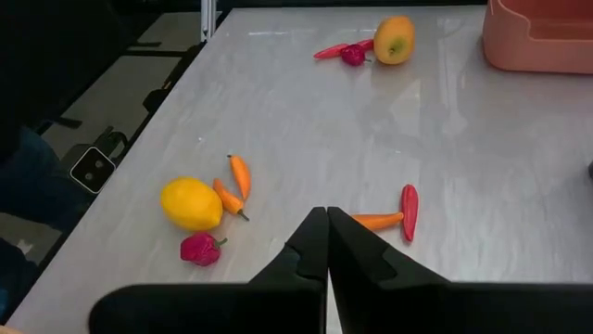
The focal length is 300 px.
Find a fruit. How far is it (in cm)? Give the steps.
Pixel: (394, 35)
Edges: (373, 40), (414, 40)
Span in the image = 414 − 373 = 41 px
Actual span ≈ 5.3 cm
Depth = focal length × actual span ÷ span in the image = 300 × 5.3 ÷ 41 = 38.8 cm
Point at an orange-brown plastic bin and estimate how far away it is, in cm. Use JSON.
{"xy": [538, 31], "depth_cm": 42.3}
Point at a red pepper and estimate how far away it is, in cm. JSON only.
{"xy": [409, 193], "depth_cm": 29.3}
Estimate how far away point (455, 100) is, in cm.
37.3
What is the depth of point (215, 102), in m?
0.43
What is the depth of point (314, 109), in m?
0.40
